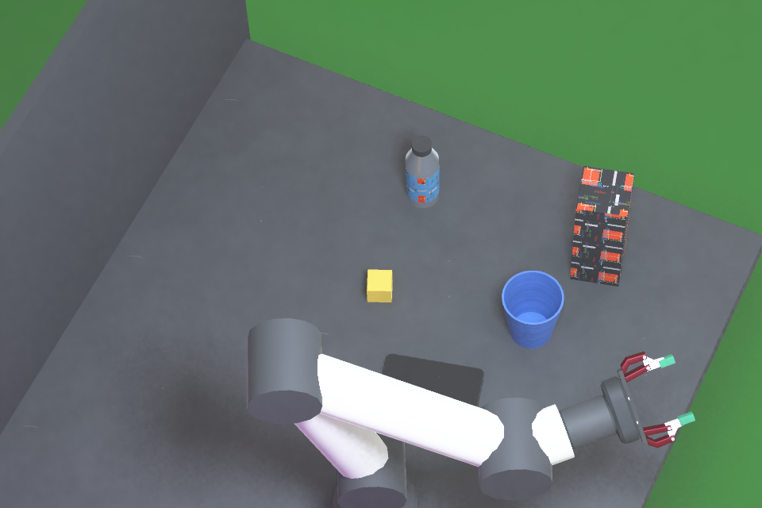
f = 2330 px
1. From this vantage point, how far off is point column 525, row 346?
~3.43 meters
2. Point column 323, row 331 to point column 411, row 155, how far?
~0.29 meters
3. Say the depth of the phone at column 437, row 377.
~3.40 meters
